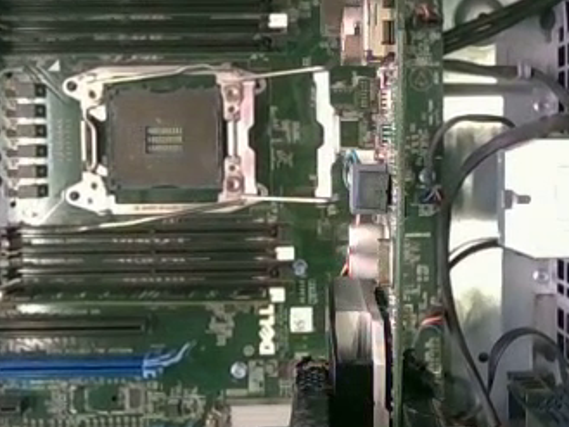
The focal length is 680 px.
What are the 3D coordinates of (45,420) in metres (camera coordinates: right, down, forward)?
(-0.123, 0.108, 0.367)

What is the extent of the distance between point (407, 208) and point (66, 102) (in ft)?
0.599

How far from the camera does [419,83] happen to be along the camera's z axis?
0.346 metres

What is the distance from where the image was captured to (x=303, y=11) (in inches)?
13.53

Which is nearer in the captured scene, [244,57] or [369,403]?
[369,403]

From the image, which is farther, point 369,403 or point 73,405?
point 73,405

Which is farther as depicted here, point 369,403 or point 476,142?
point 476,142

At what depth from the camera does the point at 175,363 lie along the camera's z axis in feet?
1.184

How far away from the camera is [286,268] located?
35.1cm

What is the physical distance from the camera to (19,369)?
36.4 centimetres

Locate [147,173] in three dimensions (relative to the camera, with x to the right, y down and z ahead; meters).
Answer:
(-0.069, -0.021, 0.352)

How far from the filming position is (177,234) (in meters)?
0.354

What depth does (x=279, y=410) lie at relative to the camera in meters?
0.360

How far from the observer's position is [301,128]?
0.349 metres

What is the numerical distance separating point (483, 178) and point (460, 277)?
55 mm

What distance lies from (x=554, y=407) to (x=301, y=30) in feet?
0.696

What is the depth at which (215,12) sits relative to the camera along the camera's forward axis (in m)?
0.344

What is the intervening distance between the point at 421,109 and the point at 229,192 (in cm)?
10.8

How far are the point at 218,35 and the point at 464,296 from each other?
0.189m

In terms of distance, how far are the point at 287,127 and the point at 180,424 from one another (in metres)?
0.165

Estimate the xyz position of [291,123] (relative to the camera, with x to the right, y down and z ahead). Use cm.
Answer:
(0.4, -4.6, 34.9)
